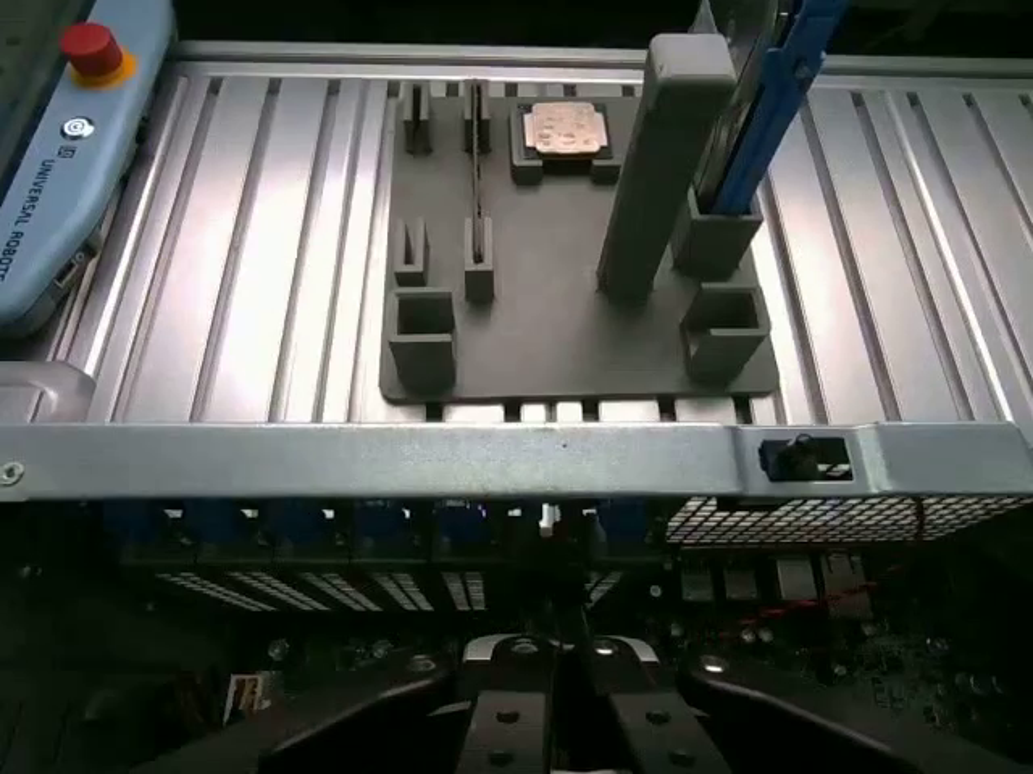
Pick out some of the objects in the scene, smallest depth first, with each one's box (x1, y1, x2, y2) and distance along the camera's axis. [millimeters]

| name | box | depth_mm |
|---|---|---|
| blue clamp tool | [712, 0, 849, 216] | 256 |
| blue clamp tool | [0, 0, 174, 337] | 353 |

